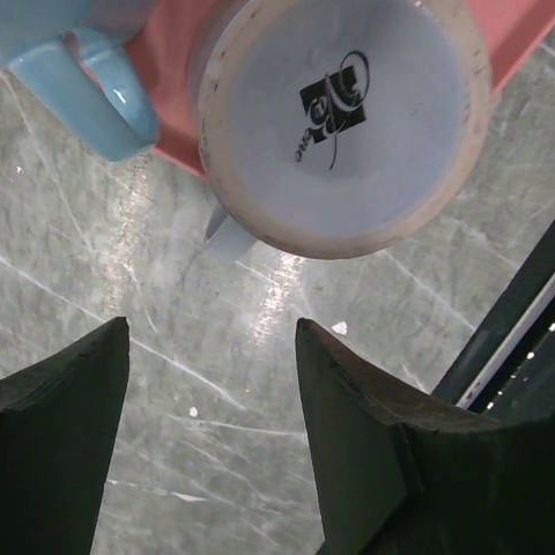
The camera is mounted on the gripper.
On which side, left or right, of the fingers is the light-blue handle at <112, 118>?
For the light-blue handle at <112, 118>, it's left.

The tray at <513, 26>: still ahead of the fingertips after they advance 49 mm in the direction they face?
yep

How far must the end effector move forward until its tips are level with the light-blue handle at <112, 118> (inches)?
It's 1.5 in.

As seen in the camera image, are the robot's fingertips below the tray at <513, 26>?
Yep.

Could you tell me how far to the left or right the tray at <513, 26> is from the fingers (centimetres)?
Approximately 11.5 cm to the right.

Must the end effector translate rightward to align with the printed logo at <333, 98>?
yep

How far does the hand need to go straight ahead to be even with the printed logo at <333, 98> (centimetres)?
It's 1.7 cm.

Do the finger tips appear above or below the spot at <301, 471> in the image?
In the image, the finger tips are above the spot at <301, 471>.

